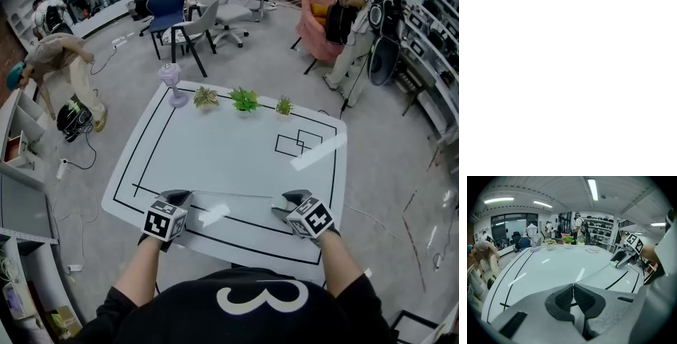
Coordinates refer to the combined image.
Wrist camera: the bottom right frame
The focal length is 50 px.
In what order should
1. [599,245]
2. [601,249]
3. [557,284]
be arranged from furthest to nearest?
[599,245] > [601,249] > [557,284]

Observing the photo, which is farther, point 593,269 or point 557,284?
point 593,269

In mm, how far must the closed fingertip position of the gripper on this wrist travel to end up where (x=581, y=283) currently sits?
44

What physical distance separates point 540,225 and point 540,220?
60.3 cm

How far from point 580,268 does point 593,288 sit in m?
0.129

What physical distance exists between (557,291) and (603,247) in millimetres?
4150

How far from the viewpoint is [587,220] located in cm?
265.4

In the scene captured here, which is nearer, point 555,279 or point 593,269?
point 555,279

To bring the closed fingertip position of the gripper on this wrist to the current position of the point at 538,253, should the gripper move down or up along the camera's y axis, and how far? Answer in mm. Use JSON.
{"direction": "up", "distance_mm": 93}

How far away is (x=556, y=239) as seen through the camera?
4222mm

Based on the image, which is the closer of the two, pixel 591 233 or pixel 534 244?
pixel 534 244

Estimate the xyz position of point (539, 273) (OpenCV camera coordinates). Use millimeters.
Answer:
(-121, 52, 155)

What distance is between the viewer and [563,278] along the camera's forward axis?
15.2cm

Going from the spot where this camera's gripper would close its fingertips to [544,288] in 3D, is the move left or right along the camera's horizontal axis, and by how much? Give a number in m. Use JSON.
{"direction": "left", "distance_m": 0.085}

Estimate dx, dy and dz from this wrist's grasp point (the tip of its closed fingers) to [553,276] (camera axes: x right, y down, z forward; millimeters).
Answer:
(-73, 4, 45)

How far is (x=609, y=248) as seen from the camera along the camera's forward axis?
8.877 feet

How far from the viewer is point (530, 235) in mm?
247

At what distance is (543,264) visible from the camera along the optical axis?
0.658 feet

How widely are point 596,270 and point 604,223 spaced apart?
3.804m

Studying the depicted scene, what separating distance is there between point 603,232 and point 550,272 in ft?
11.760

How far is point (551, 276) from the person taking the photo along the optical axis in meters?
0.156

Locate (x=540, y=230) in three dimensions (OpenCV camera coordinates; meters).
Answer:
(-2.641, -2.476, 3.369)

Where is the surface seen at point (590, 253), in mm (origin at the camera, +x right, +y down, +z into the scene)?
(135, -42, 355)

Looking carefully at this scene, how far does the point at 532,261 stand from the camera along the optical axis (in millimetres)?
212

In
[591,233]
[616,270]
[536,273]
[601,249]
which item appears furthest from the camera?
[591,233]

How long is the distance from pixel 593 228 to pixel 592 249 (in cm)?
334.4

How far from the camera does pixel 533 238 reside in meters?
0.274
